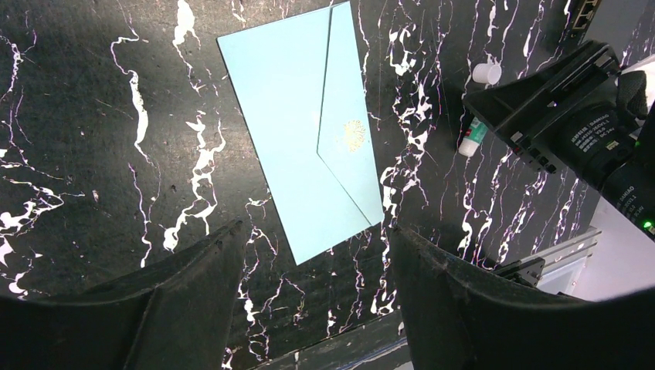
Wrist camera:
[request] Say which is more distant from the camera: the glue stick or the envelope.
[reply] The glue stick
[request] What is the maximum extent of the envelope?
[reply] Roughly 21.7 centimetres
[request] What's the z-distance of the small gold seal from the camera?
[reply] Roughly 31.3 centimetres
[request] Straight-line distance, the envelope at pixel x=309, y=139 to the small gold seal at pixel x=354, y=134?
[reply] Roughly 4.6 centimetres
